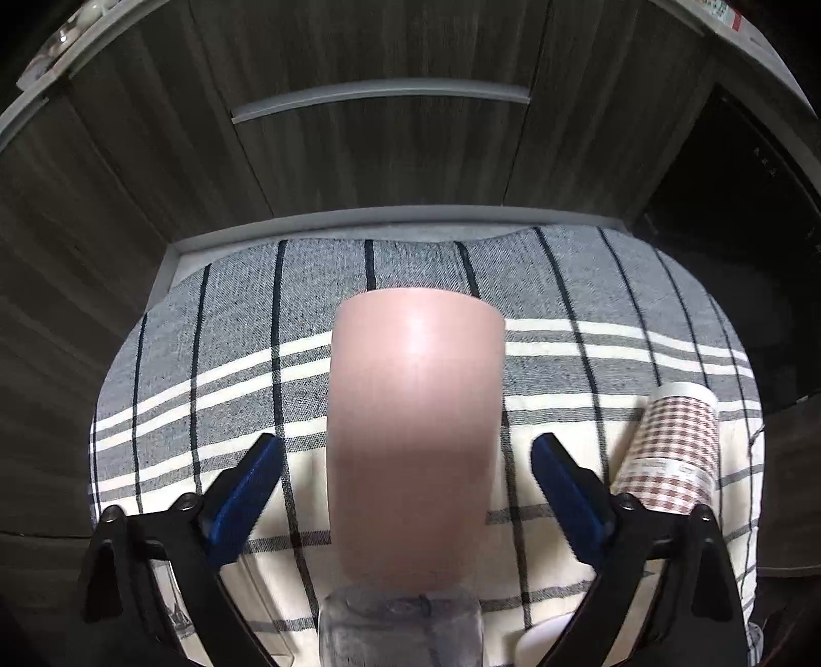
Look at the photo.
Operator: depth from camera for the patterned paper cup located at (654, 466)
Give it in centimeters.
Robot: That's 10.3 cm.
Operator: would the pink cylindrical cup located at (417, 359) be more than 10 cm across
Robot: No
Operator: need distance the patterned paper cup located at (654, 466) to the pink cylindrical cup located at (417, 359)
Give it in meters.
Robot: Estimated: 0.122 m.
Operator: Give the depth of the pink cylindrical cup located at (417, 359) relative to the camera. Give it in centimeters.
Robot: It's 9.6 cm away.
